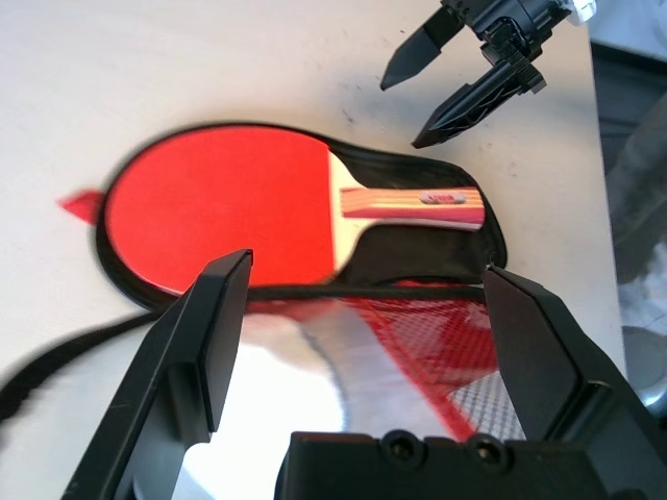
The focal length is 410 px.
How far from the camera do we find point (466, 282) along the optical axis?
0.288m

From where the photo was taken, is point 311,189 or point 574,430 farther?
point 311,189

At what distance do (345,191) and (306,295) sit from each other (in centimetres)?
9.4

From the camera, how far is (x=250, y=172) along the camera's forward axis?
12.01 inches

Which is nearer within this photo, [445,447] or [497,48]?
[445,447]

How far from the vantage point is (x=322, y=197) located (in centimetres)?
30.2

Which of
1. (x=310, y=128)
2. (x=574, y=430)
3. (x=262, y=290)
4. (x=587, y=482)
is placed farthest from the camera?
(x=310, y=128)

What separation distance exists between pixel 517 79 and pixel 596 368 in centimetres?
24.1

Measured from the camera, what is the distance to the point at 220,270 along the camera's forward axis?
10.7 centimetres

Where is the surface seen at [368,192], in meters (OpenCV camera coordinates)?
(0.026, -0.045, 0.306)

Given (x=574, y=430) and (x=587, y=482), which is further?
(x=574, y=430)

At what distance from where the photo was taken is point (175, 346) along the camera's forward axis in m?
0.081

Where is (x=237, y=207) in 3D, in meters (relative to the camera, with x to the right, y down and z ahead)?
(-0.068, -0.032, 0.289)

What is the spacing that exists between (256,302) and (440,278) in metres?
0.128

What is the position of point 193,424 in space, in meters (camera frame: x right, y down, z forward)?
(-0.029, 0.036, 0.085)

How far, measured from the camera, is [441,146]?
37.5 cm

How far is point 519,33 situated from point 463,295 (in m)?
0.173

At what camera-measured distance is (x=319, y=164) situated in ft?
1.038

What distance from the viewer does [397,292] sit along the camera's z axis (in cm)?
26.4

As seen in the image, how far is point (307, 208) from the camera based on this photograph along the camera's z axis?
296 mm

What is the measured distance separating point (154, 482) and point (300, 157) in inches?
10.66

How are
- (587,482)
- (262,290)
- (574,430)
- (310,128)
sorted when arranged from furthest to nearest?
(310,128)
(262,290)
(574,430)
(587,482)

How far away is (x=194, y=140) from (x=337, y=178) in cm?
11.3
